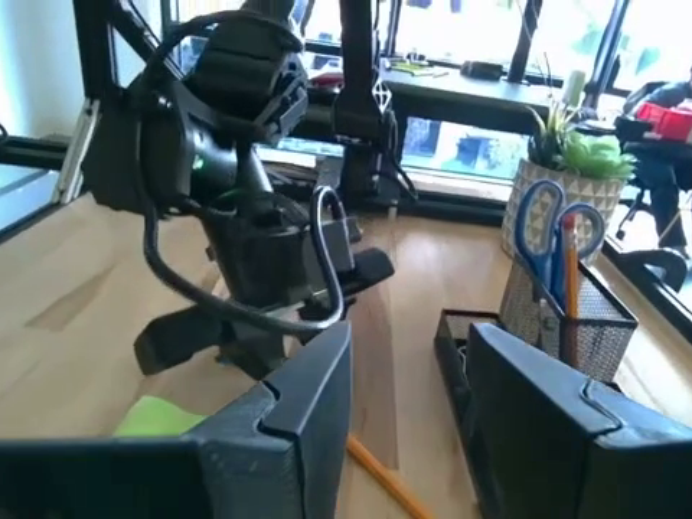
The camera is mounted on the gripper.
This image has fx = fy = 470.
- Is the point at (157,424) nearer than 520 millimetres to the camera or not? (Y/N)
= Y
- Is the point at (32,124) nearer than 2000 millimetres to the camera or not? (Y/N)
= N
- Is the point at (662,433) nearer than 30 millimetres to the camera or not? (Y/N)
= N
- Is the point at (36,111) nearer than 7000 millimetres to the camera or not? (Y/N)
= Y
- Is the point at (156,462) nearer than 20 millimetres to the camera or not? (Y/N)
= N
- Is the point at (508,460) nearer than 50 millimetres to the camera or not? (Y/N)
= N
